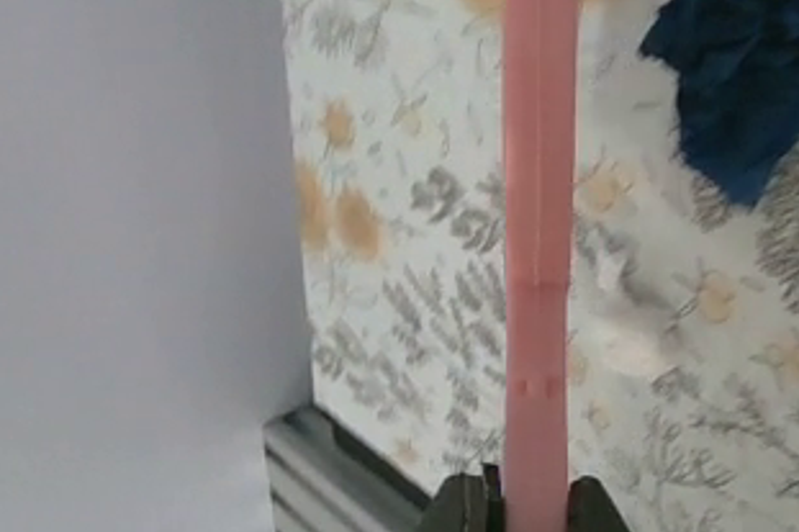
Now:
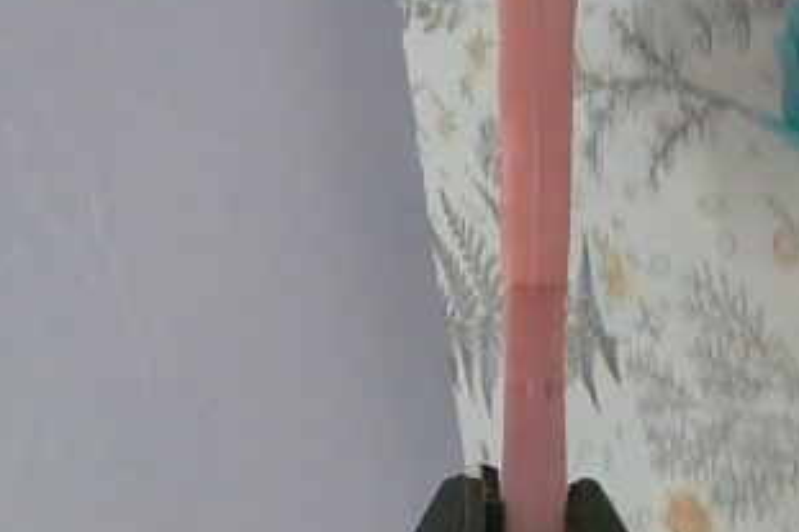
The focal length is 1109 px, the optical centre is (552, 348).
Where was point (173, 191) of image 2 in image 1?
out of view
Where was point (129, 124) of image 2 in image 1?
out of view
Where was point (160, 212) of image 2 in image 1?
out of view
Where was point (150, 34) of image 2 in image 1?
out of view
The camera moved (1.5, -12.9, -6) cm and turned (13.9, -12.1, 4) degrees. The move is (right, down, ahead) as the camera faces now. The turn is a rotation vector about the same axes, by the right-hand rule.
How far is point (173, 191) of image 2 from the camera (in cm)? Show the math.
In image 1: out of view, so can't triangulate
Depth by eye ≈ 44.0 cm
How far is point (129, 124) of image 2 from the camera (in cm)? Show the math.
In image 1: out of view, so can't triangulate
Depth by eye ≈ 42.6 cm
